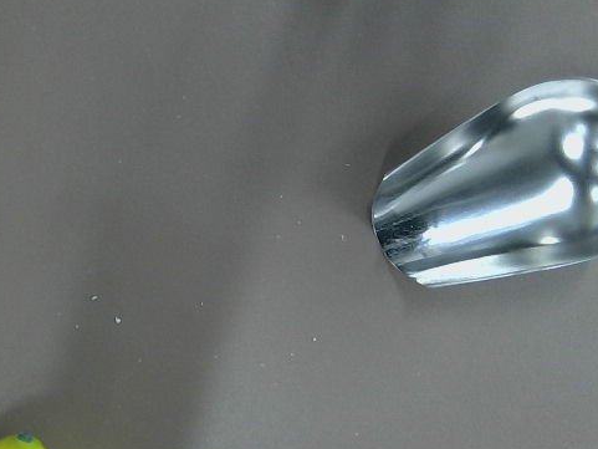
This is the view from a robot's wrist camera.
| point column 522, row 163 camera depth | 32.7 centimeters |
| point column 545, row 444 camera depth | 34.2 centimeters |
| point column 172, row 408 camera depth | 33.5 centimeters |
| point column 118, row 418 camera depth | 33.4 centimeters |
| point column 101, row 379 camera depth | 33.4 centimeters |
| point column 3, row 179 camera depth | 33.4 centimeters |
